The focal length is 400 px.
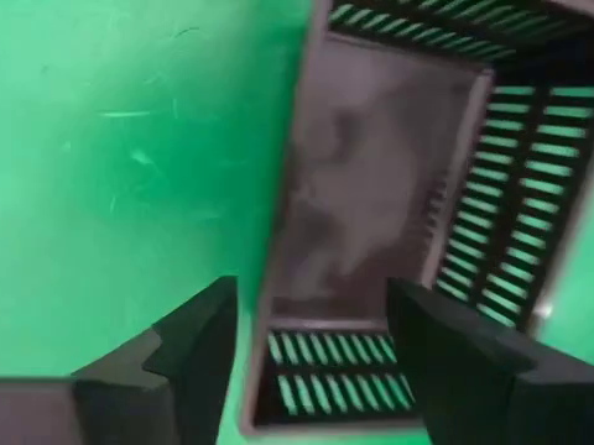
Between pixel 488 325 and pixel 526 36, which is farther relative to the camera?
pixel 526 36

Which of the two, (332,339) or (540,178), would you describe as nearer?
(540,178)

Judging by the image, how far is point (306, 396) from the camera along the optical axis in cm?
15.9

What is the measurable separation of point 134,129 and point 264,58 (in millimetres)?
55

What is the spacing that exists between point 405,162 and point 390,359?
0.092m

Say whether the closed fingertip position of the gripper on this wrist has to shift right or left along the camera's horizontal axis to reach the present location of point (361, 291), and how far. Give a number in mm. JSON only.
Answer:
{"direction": "right", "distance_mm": 28}

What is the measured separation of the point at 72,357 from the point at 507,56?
21.9 centimetres

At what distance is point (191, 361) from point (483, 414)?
0.047 meters

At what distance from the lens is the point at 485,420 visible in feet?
0.207

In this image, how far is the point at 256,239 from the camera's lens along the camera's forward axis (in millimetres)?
174

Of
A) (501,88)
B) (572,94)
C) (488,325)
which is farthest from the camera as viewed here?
(501,88)

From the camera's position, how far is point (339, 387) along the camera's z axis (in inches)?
6.60

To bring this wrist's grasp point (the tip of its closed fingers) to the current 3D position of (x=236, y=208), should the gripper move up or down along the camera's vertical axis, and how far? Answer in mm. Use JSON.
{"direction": "up", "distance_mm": 26}

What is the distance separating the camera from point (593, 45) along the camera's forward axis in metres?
0.141

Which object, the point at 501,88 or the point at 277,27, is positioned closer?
the point at 277,27

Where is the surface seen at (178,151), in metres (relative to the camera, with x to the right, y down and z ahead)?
(-0.046, -0.027, 0.152)

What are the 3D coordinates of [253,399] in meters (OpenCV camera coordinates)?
(-0.015, 0.060, 0.134)

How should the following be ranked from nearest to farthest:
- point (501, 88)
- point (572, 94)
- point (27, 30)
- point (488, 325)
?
point (488, 325) < point (27, 30) < point (572, 94) < point (501, 88)

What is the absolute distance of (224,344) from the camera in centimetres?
8.9

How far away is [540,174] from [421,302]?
104 mm

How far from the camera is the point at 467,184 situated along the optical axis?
7.41 inches

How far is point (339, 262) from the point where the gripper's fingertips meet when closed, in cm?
8.1

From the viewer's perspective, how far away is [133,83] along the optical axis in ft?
0.458

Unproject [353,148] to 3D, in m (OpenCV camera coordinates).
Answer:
(0.023, -0.031, 0.172)

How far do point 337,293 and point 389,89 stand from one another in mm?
95

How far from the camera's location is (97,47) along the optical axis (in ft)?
0.435

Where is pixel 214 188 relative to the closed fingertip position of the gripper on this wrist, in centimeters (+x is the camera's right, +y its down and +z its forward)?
(-3.7, -3.4, 5.1)
